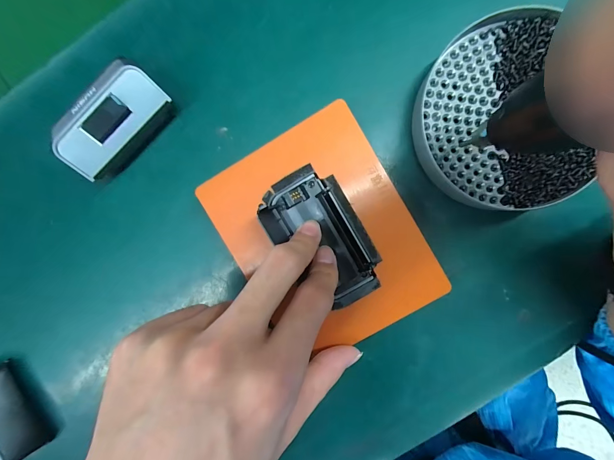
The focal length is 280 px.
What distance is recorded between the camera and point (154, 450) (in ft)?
0.347

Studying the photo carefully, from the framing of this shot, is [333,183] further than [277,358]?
Yes

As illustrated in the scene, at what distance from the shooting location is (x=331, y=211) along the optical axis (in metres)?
0.180

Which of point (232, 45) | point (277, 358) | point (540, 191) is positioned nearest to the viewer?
point (277, 358)

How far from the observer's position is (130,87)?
0.172 meters

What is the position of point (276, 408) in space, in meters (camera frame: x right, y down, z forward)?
(-0.011, 0.067, 0.106)

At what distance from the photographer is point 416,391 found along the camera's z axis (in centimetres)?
19.9

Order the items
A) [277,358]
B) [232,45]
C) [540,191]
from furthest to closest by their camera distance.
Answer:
[232,45], [540,191], [277,358]

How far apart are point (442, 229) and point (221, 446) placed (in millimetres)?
173

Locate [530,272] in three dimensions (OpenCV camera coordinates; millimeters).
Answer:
(150, 29, 189)

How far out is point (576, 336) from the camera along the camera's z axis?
19.0cm

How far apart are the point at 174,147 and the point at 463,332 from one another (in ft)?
0.781

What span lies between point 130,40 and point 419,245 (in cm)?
23.1

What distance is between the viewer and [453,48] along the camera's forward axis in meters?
0.175

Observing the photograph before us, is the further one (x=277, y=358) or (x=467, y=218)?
(x=467, y=218)

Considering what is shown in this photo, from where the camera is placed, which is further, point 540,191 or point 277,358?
point 540,191

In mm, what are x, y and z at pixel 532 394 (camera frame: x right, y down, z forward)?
(249, 181, 308)

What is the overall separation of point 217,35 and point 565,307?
11.64 inches

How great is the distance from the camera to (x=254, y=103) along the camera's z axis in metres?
0.198

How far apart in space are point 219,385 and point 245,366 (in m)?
0.011

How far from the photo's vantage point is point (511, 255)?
7.43 inches

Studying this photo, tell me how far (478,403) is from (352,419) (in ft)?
0.288

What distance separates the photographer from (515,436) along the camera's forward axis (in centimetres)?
29.3
